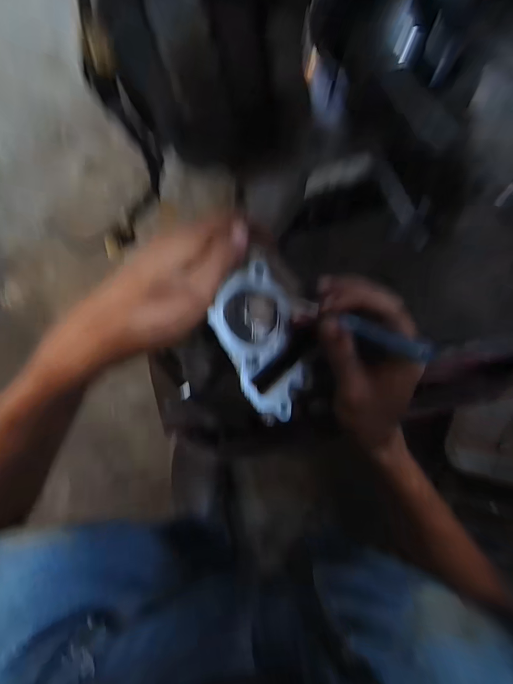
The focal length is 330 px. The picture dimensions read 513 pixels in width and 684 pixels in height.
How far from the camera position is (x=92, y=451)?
2.219ft

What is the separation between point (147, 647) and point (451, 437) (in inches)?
19.55

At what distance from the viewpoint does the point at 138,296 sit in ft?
0.640

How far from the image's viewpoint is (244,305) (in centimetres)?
25.6

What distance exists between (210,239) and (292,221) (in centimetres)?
14.5

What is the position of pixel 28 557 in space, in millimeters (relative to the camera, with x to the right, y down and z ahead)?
(-146, 138, 212)

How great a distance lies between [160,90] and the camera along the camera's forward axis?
0.250m

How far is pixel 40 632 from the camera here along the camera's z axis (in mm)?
190

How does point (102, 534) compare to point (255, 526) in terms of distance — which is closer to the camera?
point (102, 534)

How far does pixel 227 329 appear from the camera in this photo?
23.7cm

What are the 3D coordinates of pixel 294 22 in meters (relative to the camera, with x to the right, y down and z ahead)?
(0.026, -0.218, 0.229)

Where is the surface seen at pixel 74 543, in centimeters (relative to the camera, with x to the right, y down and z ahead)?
(-13.5, 14.9, 24.4)

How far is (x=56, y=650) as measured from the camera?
0.192 m

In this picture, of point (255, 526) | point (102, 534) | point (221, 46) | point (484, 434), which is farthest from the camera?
point (255, 526)

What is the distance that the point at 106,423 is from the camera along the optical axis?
2.211 ft

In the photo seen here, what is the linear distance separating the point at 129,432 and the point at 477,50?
713 mm

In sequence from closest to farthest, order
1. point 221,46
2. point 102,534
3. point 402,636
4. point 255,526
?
point 402,636, point 221,46, point 102,534, point 255,526

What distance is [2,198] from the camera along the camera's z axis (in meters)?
0.714

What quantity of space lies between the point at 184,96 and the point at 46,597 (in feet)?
1.163

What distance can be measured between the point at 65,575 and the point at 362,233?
1.220 ft

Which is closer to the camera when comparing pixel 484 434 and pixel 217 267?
pixel 217 267

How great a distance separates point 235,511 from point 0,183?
2.684ft

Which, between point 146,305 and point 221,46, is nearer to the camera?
point 146,305
